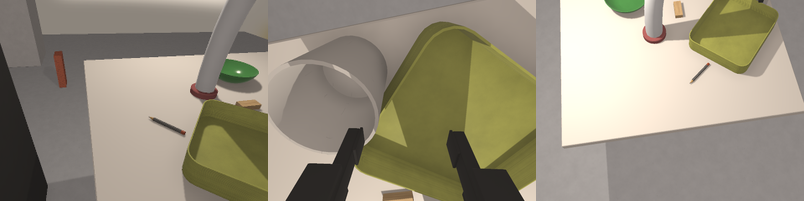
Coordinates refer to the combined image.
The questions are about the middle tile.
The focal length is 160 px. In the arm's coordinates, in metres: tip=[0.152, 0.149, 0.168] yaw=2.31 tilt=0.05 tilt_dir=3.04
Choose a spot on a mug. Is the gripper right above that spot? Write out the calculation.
Mug: at (328, 94)
Where the gripper would land: (403, 81)
Offset right in the picture ≈ -0.102 m
Offset up in the picture ≈ -0.011 m
Picture right, in the arm's axes = (cos(yaw), sin(yaw)) = (cos(2.31), sin(2.31)) = (-0.674, 0.739)
Picture up, in the arm's axes = (-sin(yaw), cos(yaw)) = (-0.739, -0.674)
Move = offset right × picture right + offset up × picture up = -0.102 × (-0.674, 0.739) + (-0.011) × (-0.739, -0.674) = (0.077, -0.068) m
Target = tip + move = (0.152, 0.149) + (0.077, -0.068) = (0.229, 0.081) m
Distance to move = √(0.077² + (-0.068)²) = 0.103 m
Lined up (within 0.02 m)? 0.103 ≥ 0.02, so no
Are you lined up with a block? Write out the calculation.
Block: at (398, 196)
Where the gripper would land: (403, 81)
Offset right in the picture ≈ -0.002 m
Offset up in the picture ≈ -0.280 m
Picture right, in the arm's axes = (cos(yaw), sin(yaw)) = (cos(2.31), sin(2.31)) = (-0.674, 0.739)
Picture up, in the arm's axes = (-sin(yaw), cos(yaw)) = (-0.739, -0.674)
Move = offset right × picture right + offset up × picture up = -0.002 × (-0.674, 0.739) + (-0.280) × (-0.739, -0.674) = (0.208, 0.187) m
Target = tip + move = (0.152, 0.149) + (0.208, 0.187) = (0.360, 0.336) m
Distance to move = √(0.208² + 0.187²) = 0.280 m
Lined up (within 0.02 m)? 0.280 ≥ 0.02, so no
